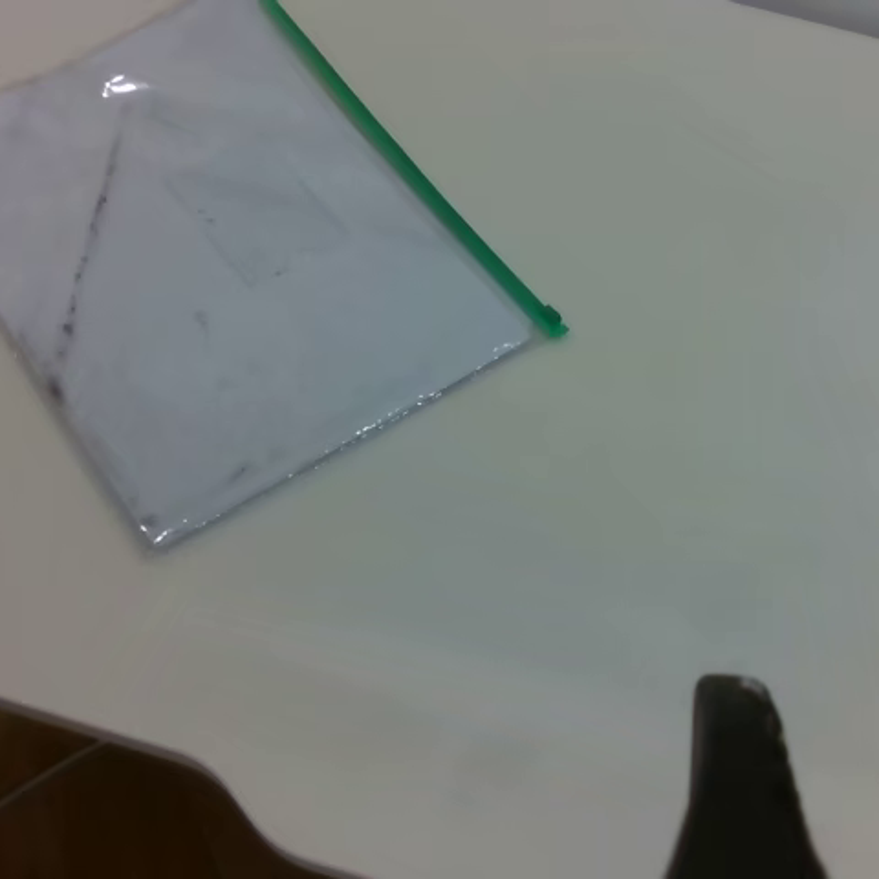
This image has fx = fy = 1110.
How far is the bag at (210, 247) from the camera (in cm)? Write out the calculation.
Actual size ~ 23.3 cm
Opposite edges: (19, 353), (396, 146)
Size in the image = sqrt((396 - 19)**2 + (353 - 146)**2) = 430 px
Distance from the camera = focal length * actual size / size in the image = 1110 * 23.3 / 430 = 60.1 cm
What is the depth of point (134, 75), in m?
0.65
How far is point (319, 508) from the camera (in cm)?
51.8
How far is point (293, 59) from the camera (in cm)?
67.5
